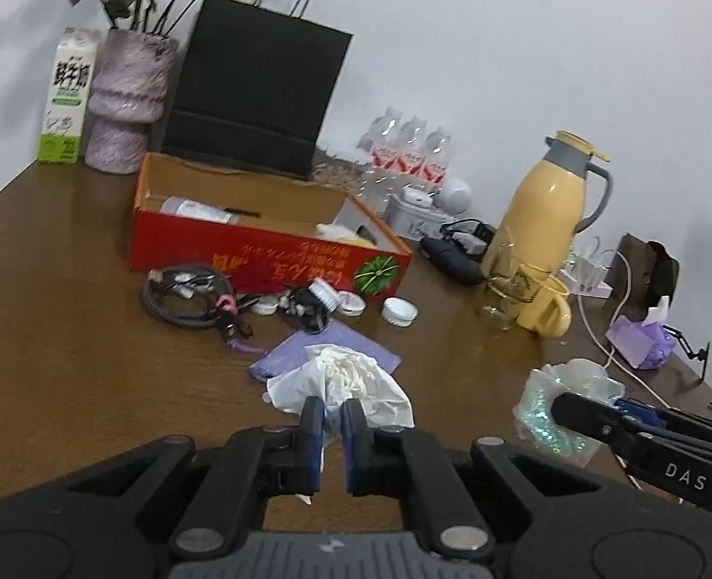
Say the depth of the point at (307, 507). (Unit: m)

Roughly 0.27m.

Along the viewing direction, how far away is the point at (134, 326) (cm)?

Somewhere near 36cm.

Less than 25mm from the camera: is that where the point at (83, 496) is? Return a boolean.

False

